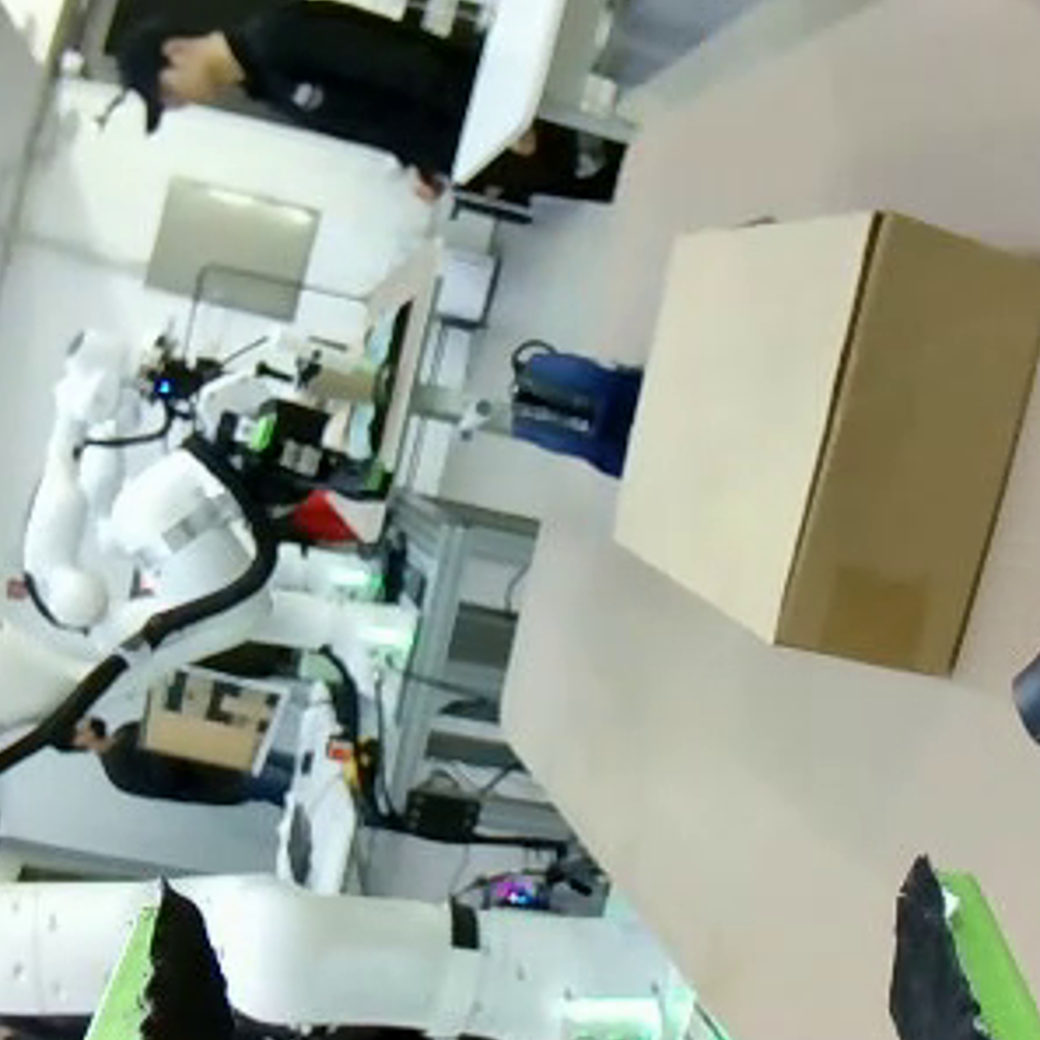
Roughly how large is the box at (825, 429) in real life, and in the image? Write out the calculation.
Real size: about 18.0 cm
Edge pixels: (775, 642), (876, 216)
Size in the image = sqrt((876 - 775)^2 + (642 - 216)^2) = 438 px
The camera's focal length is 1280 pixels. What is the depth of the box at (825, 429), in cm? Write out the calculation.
Distance from the camera = focal length * real size / size in the image = 1280 * 18.0 / 438 = 52.6 cm
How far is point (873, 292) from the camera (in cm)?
49.8
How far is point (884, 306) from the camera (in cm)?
49.9
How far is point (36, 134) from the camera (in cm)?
595.2
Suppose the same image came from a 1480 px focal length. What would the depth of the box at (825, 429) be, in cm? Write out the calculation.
Distance from the camera = focal length * real size / size in the image = 1480 * 18.0 / 438 = 60.8 cm
